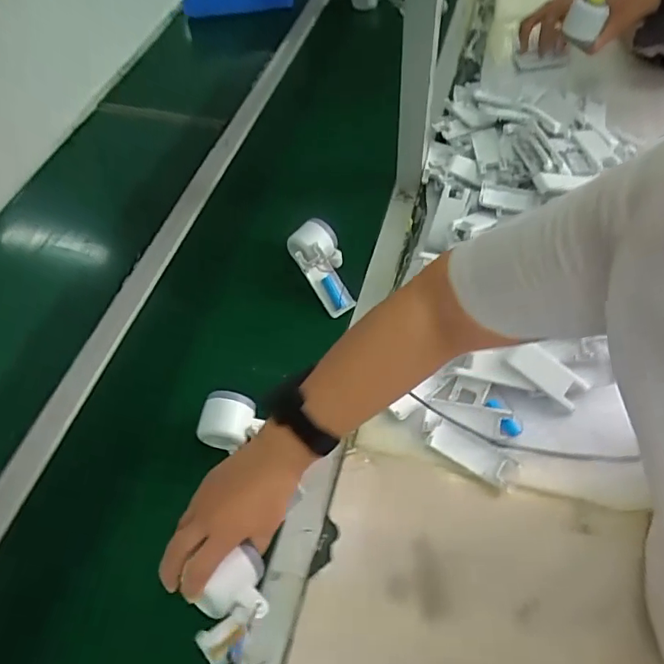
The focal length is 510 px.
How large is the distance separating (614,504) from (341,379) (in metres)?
0.350

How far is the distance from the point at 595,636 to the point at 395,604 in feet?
0.622

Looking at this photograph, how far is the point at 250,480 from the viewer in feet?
1.435

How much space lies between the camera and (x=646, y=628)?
1.607ft

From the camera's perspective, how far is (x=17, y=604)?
1.807 ft

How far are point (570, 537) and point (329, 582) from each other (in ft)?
0.846

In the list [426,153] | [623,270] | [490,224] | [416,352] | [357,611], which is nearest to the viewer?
[623,270]

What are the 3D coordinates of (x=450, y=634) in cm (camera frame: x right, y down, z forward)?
(11.6, 29.5, 49.8)

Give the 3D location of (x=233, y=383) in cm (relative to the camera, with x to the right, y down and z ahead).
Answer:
(-14.2, 7.5, 74.0)

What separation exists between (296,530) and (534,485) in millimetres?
269

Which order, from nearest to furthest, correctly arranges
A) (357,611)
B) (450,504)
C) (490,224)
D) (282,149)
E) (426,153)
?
(357,611), (450,504), (490,224), (426,153), (282,149)

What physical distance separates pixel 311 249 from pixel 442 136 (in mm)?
312

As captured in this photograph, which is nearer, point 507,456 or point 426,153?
point 507,456

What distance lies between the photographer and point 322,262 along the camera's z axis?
27.91 inches

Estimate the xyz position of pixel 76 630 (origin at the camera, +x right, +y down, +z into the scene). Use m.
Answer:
(-0.282, 0.329, 0.565)

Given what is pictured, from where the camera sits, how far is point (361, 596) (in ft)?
1.706

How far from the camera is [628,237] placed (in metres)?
0.257

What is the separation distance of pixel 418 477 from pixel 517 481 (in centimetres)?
10.9

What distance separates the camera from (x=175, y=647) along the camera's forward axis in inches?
23.04

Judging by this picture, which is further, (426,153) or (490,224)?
(426,153)

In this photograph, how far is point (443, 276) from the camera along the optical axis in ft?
1.286

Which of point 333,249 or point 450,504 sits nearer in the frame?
point 450,504

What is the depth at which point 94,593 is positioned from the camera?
22.76 inches
